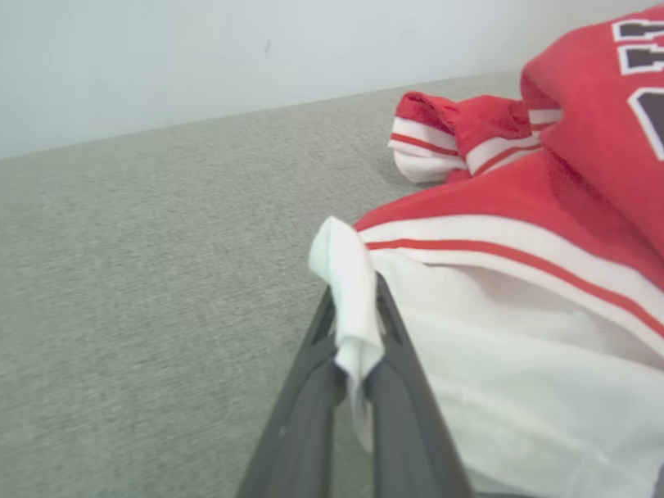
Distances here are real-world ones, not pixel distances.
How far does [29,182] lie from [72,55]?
0.21 meters

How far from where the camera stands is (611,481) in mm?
100

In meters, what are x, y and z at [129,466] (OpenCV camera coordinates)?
(-0.062, 0.066, 0.118)

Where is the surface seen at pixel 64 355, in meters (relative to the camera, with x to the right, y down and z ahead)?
(-0.096, 0.038, 0.143)

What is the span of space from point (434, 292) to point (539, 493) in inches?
2.47

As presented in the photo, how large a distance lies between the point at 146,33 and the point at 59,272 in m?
0.31

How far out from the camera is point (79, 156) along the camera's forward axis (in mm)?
252

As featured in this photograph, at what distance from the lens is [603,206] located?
0.398 ft

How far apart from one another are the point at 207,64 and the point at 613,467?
46.4 centimetres

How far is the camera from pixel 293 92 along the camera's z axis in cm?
48.6

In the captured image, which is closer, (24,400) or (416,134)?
(24,400)

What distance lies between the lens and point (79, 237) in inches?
7.51

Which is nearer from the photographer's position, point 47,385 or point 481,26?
point 47,385

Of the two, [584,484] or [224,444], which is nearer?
[584,484]

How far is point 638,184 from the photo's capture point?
4.29 inches

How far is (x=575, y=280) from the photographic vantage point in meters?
0.11

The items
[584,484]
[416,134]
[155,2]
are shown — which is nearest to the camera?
[584,484]

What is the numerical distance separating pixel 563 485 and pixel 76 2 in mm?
473

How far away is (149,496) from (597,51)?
202mm

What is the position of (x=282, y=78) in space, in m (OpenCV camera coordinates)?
(-0.057, -0.196, 0.471)

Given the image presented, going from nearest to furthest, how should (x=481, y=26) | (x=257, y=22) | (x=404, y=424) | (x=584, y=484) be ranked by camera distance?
(x=404, y=424)
(x=584, y=484)
(x=257, y=22)
(x=481, y=26)

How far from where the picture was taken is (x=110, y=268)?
0.575 ft

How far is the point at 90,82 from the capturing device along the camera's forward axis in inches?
15.53
